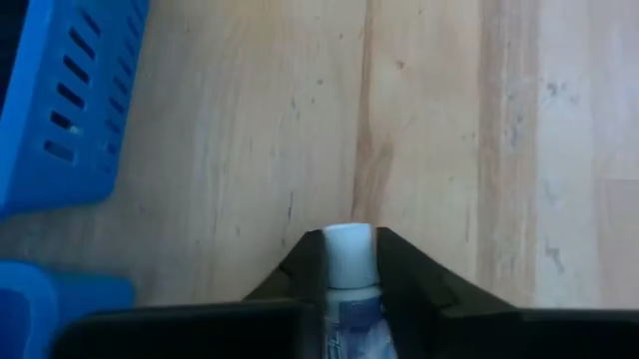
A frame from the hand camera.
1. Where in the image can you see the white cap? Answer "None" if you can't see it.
(347, 252)
